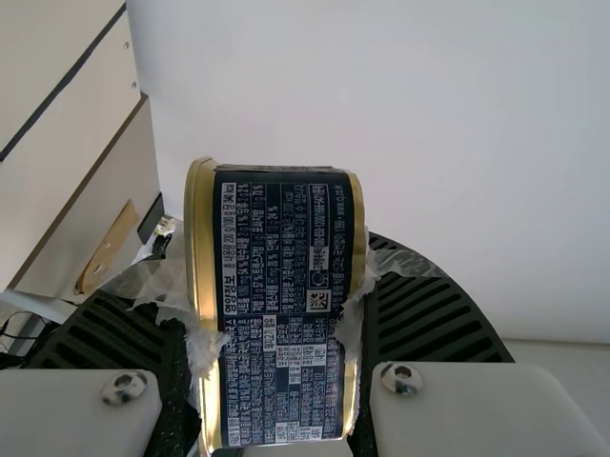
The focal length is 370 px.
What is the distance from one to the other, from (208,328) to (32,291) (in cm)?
86.5

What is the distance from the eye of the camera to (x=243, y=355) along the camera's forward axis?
0.331 feet

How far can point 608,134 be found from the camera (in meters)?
0.659

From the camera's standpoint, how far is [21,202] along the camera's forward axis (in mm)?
652

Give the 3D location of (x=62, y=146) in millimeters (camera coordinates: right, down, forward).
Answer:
(-448, -141, 679)

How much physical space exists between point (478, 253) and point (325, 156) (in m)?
0.479

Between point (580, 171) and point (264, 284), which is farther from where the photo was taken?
point (580, 171)

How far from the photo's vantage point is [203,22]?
64.9 centimetres

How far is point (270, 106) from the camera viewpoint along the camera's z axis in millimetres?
750

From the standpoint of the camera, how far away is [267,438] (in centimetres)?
10.7

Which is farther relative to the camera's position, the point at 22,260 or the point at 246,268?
the point at 22,260

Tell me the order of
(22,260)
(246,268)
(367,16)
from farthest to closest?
(22,260) → (367,16) → (246,268)

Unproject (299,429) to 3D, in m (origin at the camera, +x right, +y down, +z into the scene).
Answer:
(-0.002, 0.060, 0.107)

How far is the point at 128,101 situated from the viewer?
82.7 cm

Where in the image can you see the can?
(281,305)

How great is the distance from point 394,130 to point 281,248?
2.171 ft

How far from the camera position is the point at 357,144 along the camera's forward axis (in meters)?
0.753

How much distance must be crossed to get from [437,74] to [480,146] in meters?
0.186
